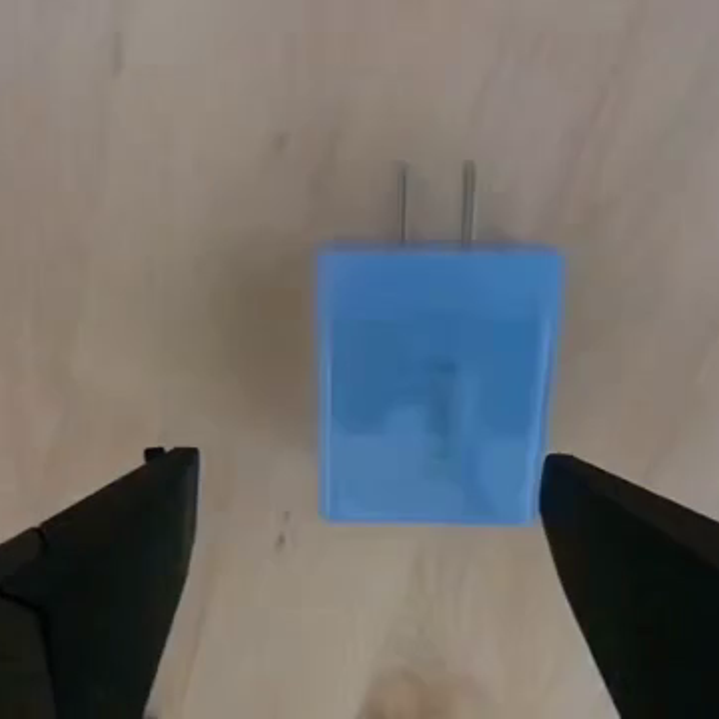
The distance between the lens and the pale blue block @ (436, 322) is 12.0 centimeters.
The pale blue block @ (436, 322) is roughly 4.4 centimeters across.
